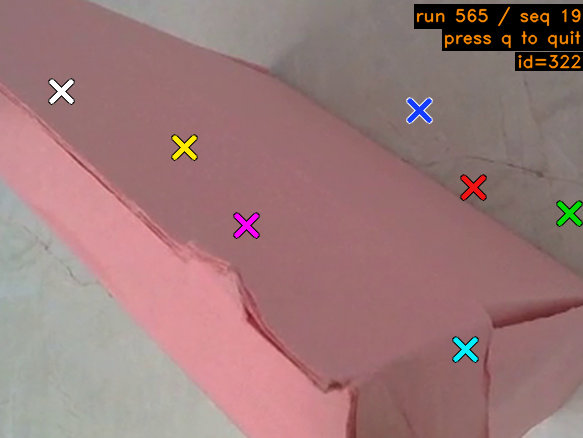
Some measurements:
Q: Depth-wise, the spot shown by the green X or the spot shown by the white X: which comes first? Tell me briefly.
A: The spot shown by the white X is closest.
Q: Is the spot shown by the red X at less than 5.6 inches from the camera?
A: No.
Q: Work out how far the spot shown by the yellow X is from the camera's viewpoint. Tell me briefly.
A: 4.6 inches from the camera.
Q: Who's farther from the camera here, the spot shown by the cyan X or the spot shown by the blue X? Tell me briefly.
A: The farther one is the spot shown by the blue X.
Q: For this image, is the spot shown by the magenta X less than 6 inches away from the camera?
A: Yes.
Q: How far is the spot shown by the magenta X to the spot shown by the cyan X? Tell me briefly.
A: Looks like 1.4 inches.
